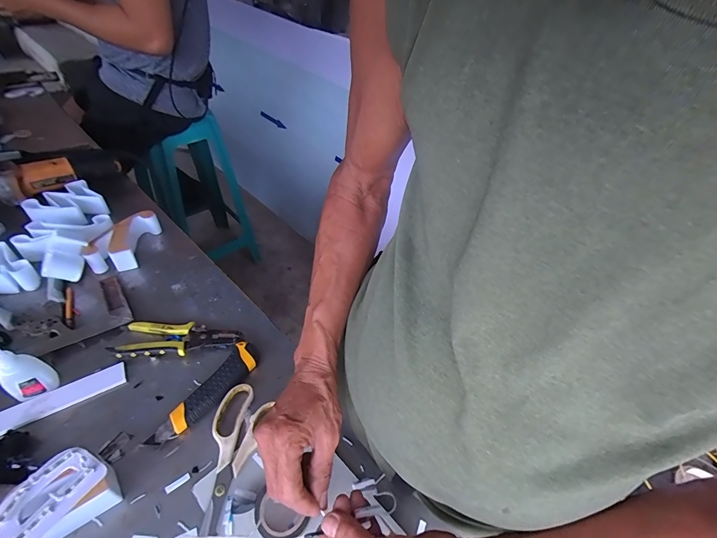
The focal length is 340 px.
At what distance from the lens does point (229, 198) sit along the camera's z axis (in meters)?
1.708

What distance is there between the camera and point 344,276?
15.43 inches

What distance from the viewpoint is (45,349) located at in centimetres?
46.2

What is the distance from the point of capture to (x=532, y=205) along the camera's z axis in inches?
6.92

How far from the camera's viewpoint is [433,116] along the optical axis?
8.64 inches

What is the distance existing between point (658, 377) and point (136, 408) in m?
0.520

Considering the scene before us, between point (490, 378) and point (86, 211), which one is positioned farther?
point (86, 211)

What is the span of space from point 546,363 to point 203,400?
1.310ft

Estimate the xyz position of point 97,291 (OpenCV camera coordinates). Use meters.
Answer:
(-0.422, 0.036, 0.552)

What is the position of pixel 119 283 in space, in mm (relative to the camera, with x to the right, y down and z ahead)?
(-394, 24, 562)

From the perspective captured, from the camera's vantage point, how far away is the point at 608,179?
0.490ft

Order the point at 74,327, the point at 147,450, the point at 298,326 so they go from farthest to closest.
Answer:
the point at 298,326, the point at 74,327, the point at 147,450

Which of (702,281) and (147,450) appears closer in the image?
(702,281)

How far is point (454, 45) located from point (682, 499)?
351 millimetres

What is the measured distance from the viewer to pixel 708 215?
132mm

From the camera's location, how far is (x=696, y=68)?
0.118 metres

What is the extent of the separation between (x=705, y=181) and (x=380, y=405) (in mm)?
241

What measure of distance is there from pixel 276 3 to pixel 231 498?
281.7 centimetres

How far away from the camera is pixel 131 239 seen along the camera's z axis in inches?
24.84

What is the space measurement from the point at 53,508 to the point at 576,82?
515 millimetres

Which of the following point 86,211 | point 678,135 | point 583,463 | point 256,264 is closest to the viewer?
point 678,135

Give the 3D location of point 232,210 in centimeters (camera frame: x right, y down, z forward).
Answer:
(-66.4, -30.6, 179.1)
